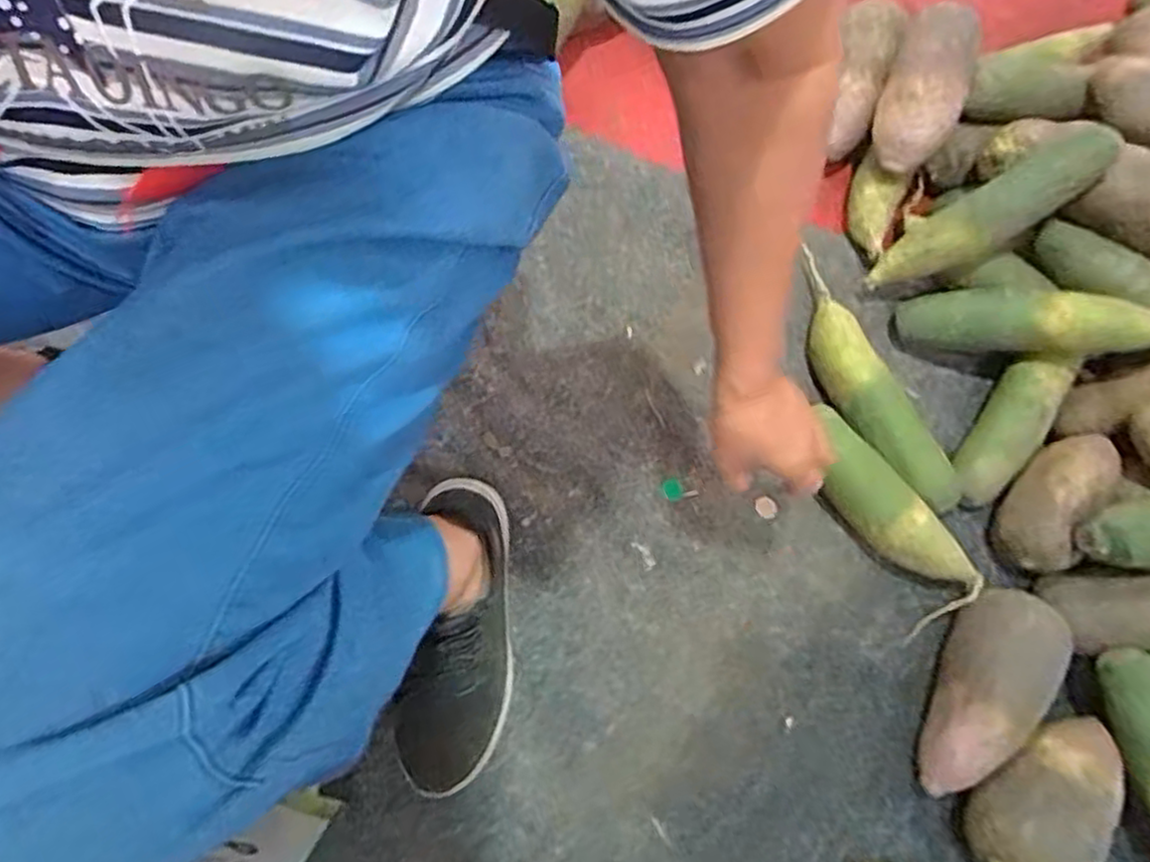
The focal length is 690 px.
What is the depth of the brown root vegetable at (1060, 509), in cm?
60.2
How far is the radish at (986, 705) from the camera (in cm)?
56.3
